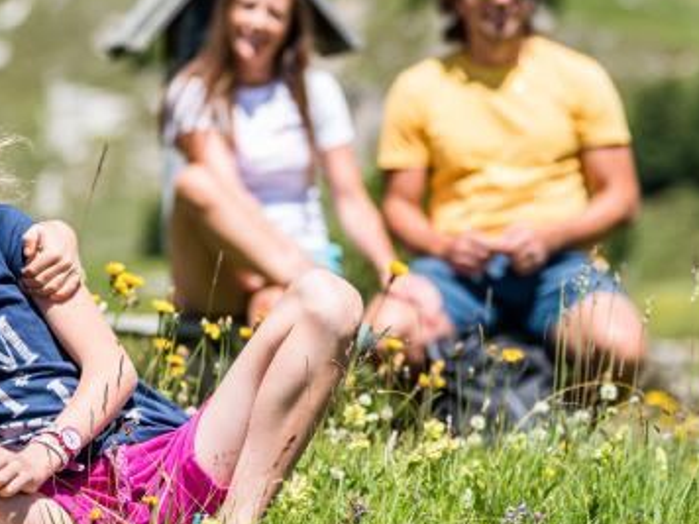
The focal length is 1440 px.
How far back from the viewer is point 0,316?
4.61 m

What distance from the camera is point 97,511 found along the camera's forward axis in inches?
164

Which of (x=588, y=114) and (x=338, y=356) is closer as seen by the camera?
(x=338, y=356)

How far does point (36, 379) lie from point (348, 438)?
4.12ft

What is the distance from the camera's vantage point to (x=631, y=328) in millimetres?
6833

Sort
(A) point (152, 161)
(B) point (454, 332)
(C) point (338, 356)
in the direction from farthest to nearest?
(A) point (152, 161), (B) point (454, 332), (C) point (338, 356)

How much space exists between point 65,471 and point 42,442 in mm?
331

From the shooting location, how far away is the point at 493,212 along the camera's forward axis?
772cm

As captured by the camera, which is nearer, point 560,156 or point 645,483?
point 645,483

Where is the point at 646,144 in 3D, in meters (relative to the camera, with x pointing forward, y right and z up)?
(79.97, 16.42, 6.53)

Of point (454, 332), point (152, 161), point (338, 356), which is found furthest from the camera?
point (152, 161)

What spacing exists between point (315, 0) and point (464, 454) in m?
4.84

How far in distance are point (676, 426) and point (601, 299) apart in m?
1.62

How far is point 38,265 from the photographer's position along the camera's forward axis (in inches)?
181

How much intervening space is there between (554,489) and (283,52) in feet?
12.4

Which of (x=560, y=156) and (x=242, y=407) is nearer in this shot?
(x=242, y=407)

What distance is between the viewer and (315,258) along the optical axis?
755cm

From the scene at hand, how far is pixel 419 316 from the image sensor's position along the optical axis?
696 centimetres

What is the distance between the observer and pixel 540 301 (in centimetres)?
748

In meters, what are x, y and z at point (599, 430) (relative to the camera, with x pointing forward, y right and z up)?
(5.29, 0.90, -0.61)

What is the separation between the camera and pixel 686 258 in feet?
244

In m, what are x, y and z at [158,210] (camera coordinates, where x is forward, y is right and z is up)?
(68.04, -9.12, 2.43)

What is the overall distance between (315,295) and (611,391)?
51.5 inches
